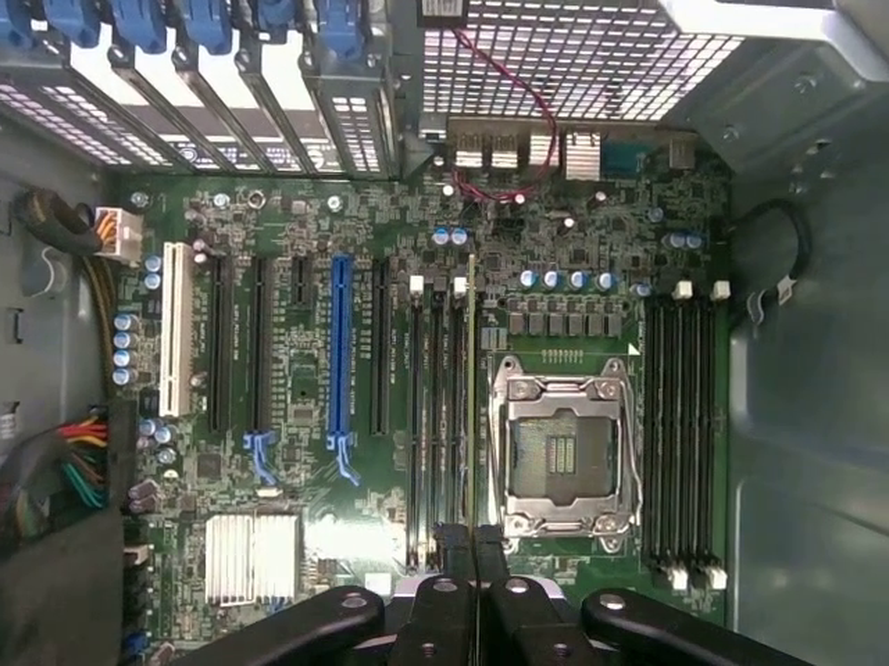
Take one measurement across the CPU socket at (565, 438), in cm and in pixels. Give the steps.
True size ≈ 8.2 cm
Edges: (565, 376), (565, 534)
Apparent size = 534 - 376 = 158 px
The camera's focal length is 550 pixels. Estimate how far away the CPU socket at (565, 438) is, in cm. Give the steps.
Distance = focal length · true size / apparent size = 550 · 8.2 / 158 = 28.5 cm
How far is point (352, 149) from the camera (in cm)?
24.4
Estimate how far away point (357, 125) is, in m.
0.217
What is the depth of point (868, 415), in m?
0.203
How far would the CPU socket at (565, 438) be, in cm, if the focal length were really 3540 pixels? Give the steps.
Distance = focal length · true size / apparent size = 3540 · 8.2 / 158 = 183.7 cm
